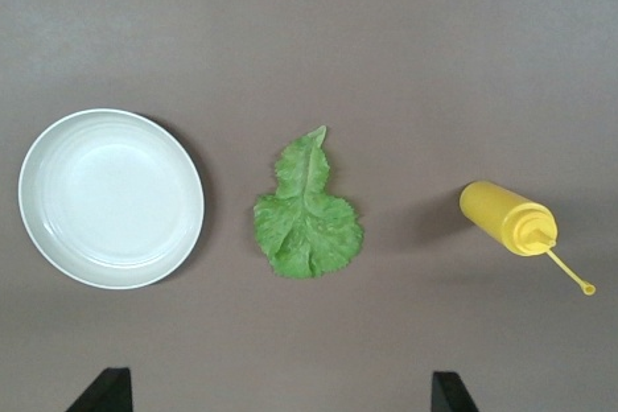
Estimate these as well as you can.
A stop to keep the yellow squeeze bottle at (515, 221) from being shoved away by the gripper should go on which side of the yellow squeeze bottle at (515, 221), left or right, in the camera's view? Right
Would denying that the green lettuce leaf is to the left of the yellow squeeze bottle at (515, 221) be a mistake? Yes
